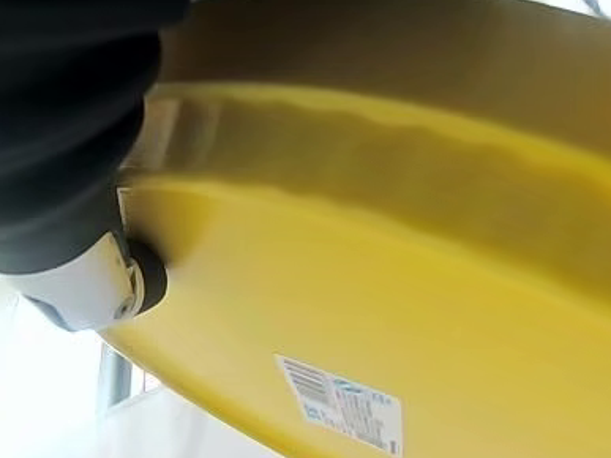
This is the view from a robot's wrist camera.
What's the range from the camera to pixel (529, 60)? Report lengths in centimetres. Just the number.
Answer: 6.4
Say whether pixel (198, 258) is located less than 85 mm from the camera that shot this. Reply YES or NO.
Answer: NO
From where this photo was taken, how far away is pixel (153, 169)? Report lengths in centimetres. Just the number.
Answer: 7.6
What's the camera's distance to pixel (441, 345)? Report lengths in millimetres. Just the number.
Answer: 102
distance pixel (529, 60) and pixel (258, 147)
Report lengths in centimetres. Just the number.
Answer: 3.5
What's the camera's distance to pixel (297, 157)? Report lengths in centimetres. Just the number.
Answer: 6.6
